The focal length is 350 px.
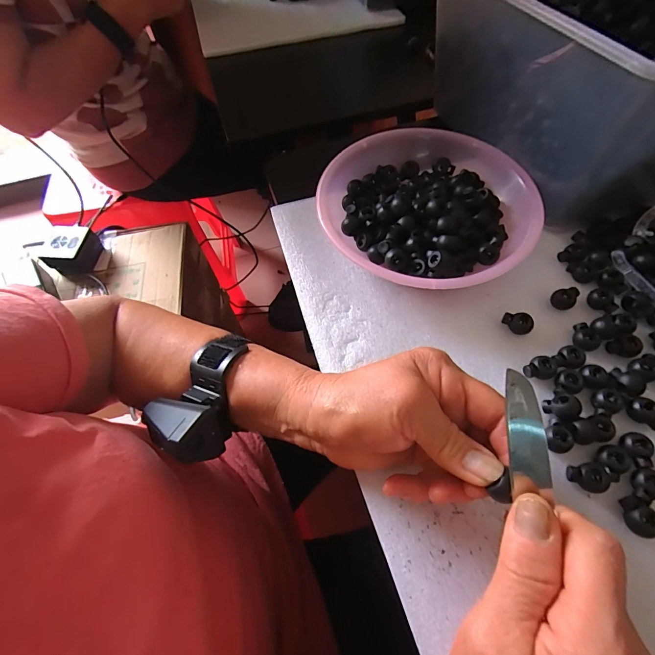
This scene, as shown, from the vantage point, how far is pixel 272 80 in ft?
2.029

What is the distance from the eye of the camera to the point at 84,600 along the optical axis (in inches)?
6.43

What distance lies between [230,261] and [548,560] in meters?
1.302

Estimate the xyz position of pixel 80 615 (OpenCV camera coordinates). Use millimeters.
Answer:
(-112, 131, 160)

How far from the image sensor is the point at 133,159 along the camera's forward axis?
67.6cm

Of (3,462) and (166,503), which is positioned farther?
(166,503)

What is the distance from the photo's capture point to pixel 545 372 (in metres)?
0.259

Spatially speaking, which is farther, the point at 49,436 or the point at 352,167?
the point at 352,167

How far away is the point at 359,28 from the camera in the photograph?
56.0 centimetres

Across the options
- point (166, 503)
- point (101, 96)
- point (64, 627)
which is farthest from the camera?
point (101, 96)

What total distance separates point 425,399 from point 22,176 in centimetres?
199.0

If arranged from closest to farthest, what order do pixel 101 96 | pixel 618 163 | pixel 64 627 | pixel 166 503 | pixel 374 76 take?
pixel 64 627 < pixel 166 503 < pixel 618 163 < pixel 101 96 < pixel 374 76

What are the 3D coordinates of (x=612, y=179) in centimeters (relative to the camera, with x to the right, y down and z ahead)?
(22.8, -11.8, 28.1)

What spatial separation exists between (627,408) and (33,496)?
364 millimetres

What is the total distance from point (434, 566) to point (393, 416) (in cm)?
10.7

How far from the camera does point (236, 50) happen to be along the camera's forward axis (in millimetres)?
539

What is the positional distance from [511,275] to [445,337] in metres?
0.087

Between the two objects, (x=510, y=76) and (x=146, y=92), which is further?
(x=146, y=92)

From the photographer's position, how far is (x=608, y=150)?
0.851 feet

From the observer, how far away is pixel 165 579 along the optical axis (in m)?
0.194

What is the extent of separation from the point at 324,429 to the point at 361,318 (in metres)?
0.118

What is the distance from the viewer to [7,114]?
1.609 feet

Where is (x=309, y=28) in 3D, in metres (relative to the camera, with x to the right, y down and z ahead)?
(-0.028, -0.470, 0.553)
